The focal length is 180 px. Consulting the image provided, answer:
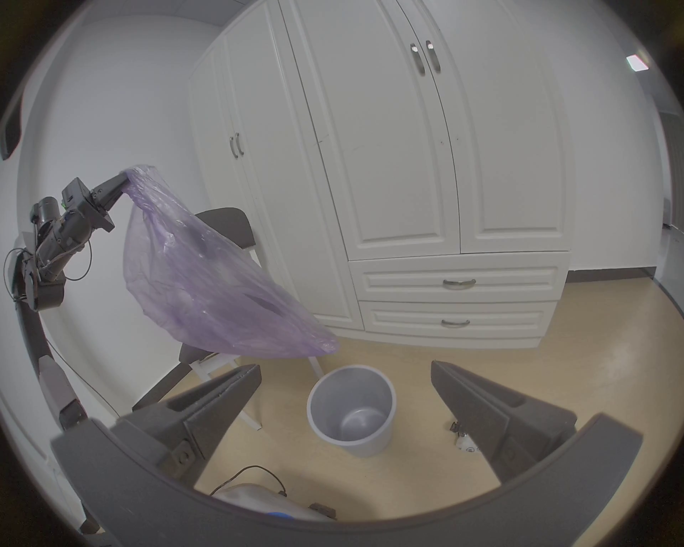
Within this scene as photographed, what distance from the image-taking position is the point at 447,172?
1.432 feet

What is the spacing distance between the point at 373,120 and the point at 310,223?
0.424 metres

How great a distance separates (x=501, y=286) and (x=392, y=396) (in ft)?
1.613

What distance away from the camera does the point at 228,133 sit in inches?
25.40

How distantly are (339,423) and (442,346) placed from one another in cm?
52.9

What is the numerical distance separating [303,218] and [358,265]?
0.286 m

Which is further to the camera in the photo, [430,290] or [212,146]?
[212,146]

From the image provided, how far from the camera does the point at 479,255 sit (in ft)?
1.611

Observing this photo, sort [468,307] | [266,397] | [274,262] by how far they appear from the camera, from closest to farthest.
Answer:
[468,307], [266,397], [274,262]

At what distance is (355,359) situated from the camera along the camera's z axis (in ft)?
2.677

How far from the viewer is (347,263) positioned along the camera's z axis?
721 millimetres

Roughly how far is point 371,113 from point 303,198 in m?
0.375

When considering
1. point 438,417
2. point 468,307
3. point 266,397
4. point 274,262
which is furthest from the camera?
point 274,262

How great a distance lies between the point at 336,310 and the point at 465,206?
0.674 m

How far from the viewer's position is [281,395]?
69.5 centimetres

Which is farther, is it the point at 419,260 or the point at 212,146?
the point at 212,146

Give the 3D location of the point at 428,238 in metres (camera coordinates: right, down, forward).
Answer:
(0.276, -0.114, 0.550)

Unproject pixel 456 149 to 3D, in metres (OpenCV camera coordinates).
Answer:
(0.312, -0.341, 0.396)

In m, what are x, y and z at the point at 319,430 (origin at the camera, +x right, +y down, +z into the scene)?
(-0.052, 0.361, 0.347)

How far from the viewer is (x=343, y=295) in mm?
808

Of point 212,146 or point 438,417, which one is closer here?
point 438,417

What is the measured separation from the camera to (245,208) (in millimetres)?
814

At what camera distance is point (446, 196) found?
1.541ft
